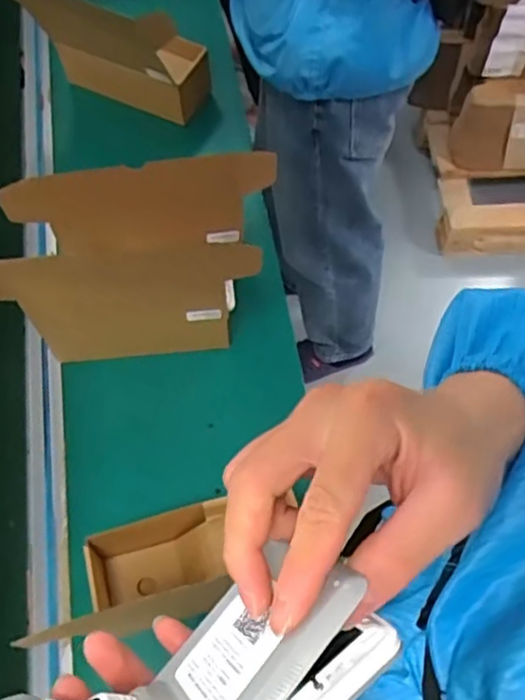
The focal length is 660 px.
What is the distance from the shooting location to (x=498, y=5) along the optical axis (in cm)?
172.3

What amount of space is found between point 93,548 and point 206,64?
0.774m

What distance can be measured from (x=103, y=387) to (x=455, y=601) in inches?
21.13

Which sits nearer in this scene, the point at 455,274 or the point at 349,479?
the point at 349,479

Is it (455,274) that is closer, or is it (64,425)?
(64,425)

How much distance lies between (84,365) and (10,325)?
0.477ft

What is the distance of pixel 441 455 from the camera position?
0.278 meters

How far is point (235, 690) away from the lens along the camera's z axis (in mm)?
251

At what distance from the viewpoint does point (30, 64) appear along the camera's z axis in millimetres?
1093

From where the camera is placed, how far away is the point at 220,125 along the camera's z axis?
1096mm

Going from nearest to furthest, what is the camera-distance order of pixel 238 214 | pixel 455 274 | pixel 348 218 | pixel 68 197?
1. pixel 68 197
2. pixel 238 214
3. pixel 348 218
4. pixel 455 274

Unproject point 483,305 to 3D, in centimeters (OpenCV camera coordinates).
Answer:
(12.5, -2.5, 37.7)

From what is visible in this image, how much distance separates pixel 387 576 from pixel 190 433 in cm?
53.8

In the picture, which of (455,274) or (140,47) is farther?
(455,274)

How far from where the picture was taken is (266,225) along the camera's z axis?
978mm

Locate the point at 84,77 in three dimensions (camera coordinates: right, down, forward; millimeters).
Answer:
(-283, -433, 1070)

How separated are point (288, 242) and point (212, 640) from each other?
3.462 feet

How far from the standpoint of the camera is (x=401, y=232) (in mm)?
1900

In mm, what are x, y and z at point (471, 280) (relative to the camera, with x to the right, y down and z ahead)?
(599, -197, 1909)

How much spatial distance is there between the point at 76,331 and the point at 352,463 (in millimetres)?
540

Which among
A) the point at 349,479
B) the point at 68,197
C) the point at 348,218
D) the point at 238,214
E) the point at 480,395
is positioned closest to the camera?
the point at 349,479

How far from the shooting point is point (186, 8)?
126.9 cm

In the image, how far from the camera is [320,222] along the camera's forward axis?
120.9 centimetres
